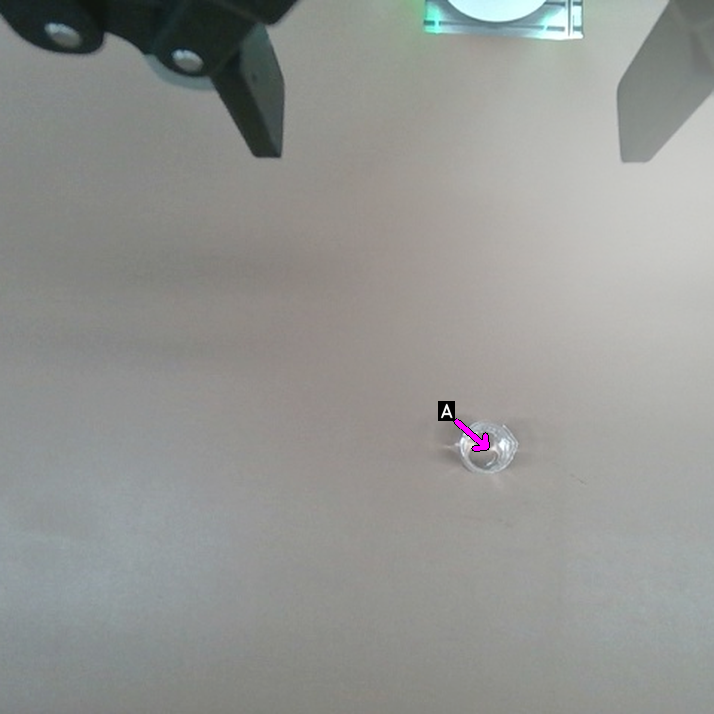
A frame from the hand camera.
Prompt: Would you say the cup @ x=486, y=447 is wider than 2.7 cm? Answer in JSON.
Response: {"answer": true}

